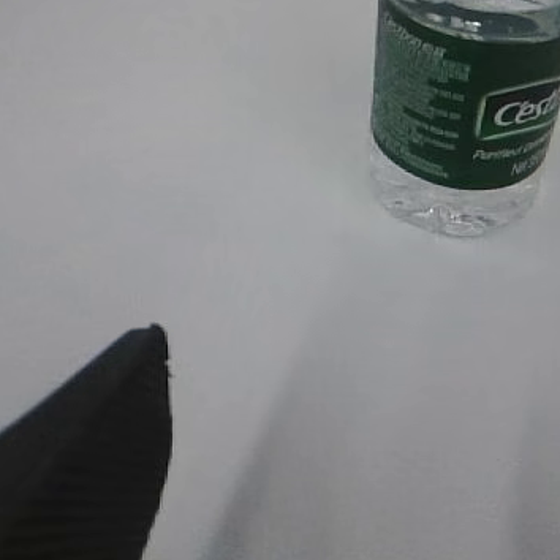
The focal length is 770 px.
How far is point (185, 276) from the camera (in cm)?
24.2
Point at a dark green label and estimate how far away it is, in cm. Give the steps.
Location: (467, 108)
Endpoints: (375, 83), (557, 111)
Size in pixels = √((557 − 375)² + (111 − 83)²) = 184 px
Physical size ≈ 5.4 cm
Distance = focal length × physical size / size in pixels = 770 × 5.4 / 184 = 22.6 cm
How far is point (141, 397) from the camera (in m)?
0.10
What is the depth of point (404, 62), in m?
0.22
